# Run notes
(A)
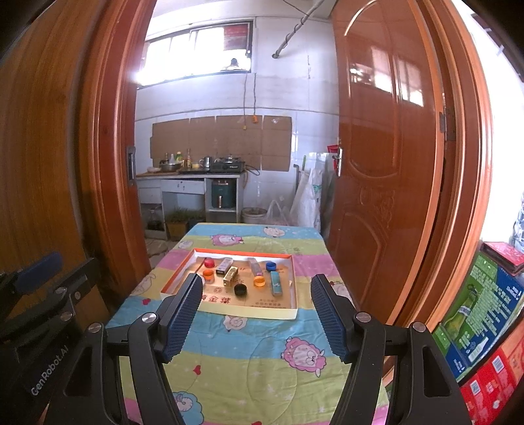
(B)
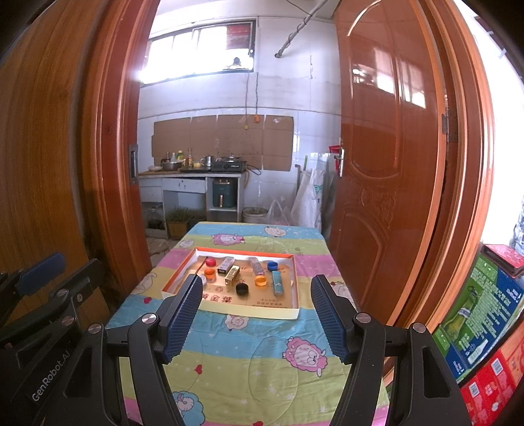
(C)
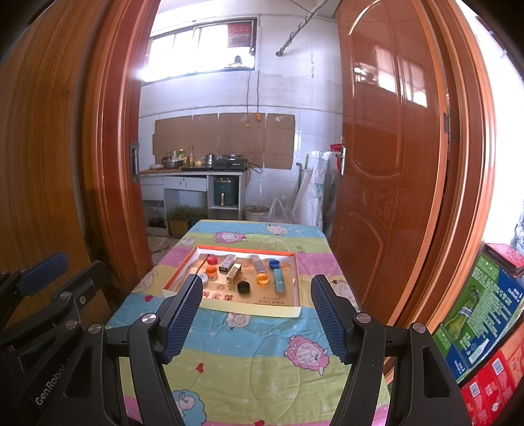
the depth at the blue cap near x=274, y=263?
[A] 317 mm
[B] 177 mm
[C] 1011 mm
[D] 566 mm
D
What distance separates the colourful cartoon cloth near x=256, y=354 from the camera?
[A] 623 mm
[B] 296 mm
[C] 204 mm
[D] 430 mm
B
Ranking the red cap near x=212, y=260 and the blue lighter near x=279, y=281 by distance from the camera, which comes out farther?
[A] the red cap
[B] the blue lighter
A
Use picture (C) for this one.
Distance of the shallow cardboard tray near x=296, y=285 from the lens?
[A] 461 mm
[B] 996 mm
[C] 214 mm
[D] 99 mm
A
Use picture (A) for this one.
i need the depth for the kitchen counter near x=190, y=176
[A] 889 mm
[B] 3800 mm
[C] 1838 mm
C
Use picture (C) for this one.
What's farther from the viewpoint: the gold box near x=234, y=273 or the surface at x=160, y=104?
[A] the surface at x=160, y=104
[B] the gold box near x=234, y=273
A
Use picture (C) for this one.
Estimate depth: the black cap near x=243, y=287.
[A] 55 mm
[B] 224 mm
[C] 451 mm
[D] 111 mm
C
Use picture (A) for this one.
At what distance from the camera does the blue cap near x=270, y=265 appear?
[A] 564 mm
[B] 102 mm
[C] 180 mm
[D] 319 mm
A
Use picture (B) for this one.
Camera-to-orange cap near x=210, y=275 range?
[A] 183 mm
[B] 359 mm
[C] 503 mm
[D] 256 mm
C
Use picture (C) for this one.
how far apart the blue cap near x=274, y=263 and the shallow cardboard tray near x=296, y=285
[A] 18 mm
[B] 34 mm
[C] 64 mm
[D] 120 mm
D
